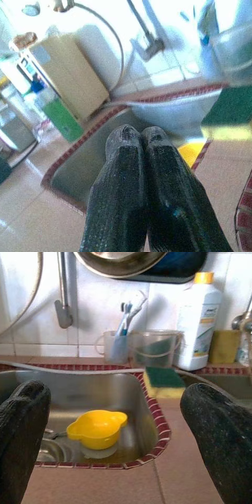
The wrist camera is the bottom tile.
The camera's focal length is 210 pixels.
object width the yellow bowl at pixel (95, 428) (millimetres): 117
